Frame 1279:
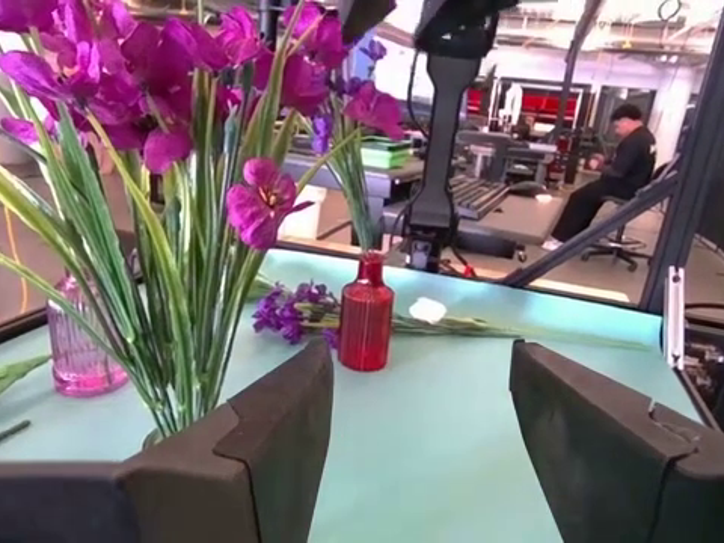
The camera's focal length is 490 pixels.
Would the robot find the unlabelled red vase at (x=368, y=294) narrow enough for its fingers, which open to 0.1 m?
yep
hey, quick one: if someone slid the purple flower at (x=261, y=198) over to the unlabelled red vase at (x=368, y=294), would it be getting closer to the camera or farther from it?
farther
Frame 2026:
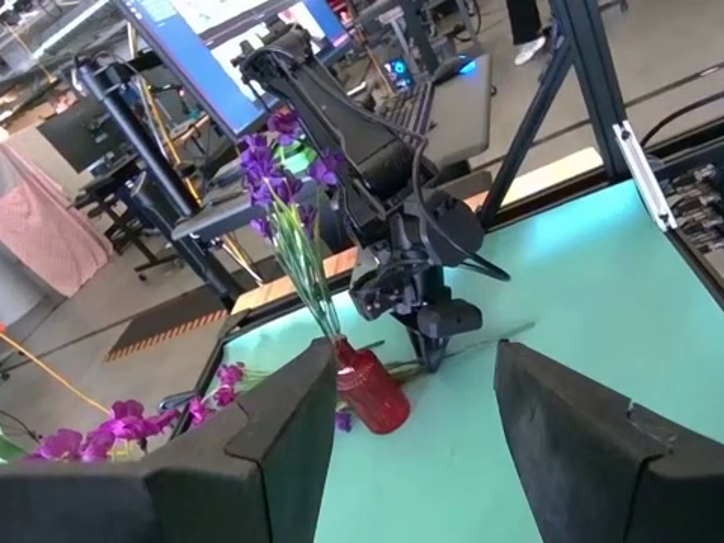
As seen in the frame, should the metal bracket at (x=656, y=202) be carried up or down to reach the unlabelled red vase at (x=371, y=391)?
down
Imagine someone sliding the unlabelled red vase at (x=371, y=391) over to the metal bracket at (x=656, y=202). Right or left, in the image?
right
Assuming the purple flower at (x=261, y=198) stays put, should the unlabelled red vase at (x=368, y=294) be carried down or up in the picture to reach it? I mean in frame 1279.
up
